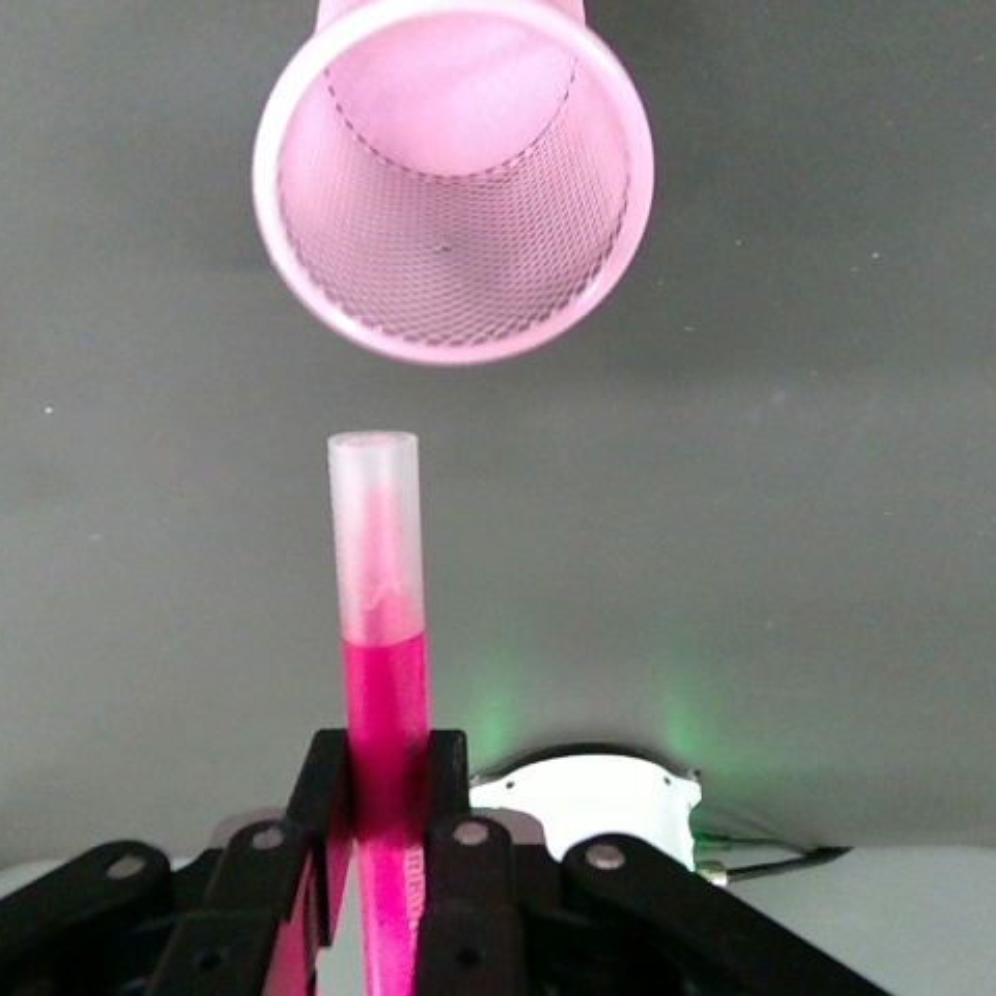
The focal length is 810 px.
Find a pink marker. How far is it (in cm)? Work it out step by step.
Location: (374, 465)
Edge pixels: (347, 715), (426, 712)
Apparent span = √((426 − 347)² + (715 − 712)²) = 79 px
Real span ≈ 1.4 cm
Depth = focal length × real span / apparent span = 810 × 1.4 / 79 = 14.4 cm
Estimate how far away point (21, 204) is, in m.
0.284
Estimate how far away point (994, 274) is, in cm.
30.5
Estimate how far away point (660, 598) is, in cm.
46.8
